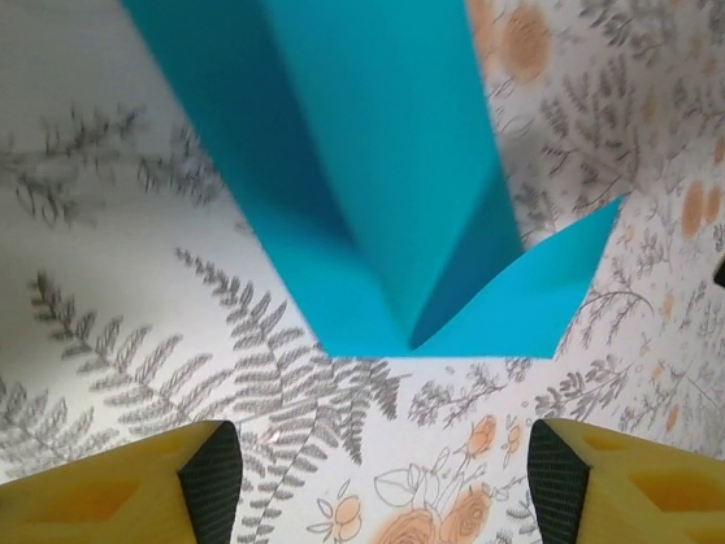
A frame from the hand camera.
Work out how far the surface at 507,382 is from the camera's viewpoint. Estimated at 22.4 cm.
how about the surface at 459,88, is it farther than 8 cm from the camera
Answer yes or no. Yes.
For this image, determine the depth of the surface at 691,439. Roughly 42.9 cm.
I want to know how far the surface at 516,490 is from the camera. It's 24.8 cm away.
The surface at 719,310 nearer to the lens than the surface at 252,477? Answer yes or no. No.
